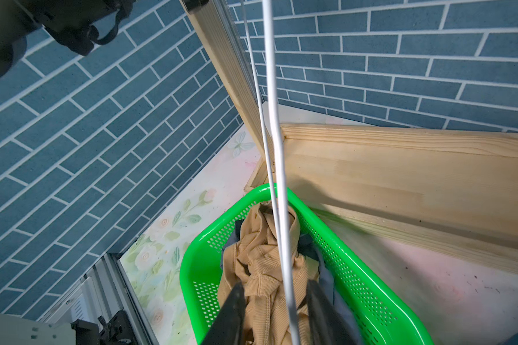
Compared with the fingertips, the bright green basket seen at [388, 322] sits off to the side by 16.8 cm right.
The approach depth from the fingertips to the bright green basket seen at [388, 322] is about 10.4 cm.
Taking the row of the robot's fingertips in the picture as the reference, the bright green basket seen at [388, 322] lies below it.
